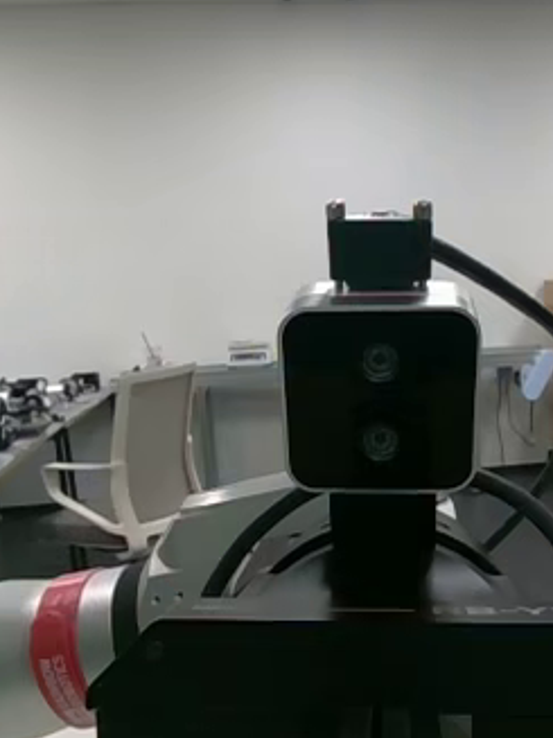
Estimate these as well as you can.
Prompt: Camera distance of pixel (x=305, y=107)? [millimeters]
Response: 4964mm.

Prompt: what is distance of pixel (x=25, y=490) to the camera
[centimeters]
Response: 499.8cm.

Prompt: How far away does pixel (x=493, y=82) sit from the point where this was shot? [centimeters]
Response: 494.7cm.

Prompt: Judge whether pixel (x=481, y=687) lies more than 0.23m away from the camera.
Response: Nope.

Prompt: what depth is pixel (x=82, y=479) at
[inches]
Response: 122.9in.

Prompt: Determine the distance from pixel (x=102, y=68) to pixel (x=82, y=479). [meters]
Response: 2.672m.

